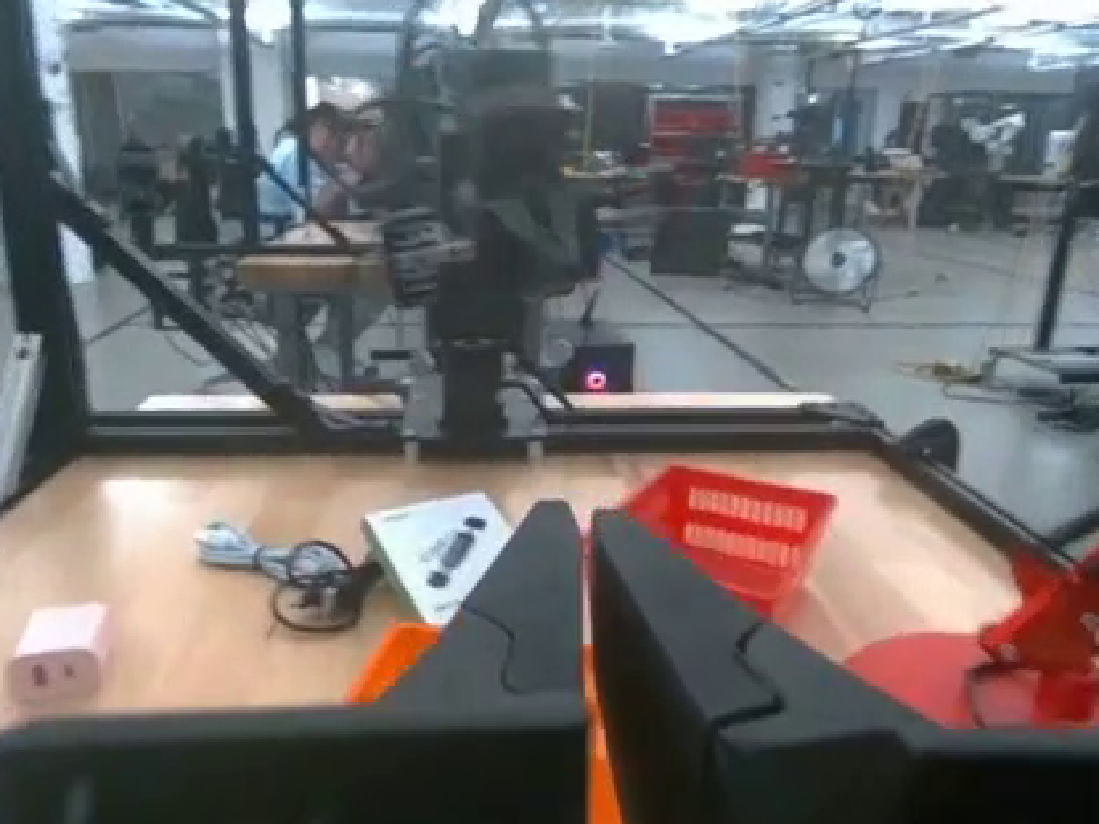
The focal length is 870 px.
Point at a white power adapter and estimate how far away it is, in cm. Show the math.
Location: (54, 674)
Edge pixels: (56, 608), (56, 700)
Apparent span = 700 - 608 = 92 px
Actual span ≈ 4.9 cm
Depth = focal length * actual span / apparent span = 870 * 4.9 / 92 = 46.3 cm
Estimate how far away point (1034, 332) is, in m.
4.33
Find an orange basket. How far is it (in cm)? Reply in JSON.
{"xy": [737, 523], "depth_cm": 57.7}
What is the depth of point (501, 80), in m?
0.55
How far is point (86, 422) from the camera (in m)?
0.76
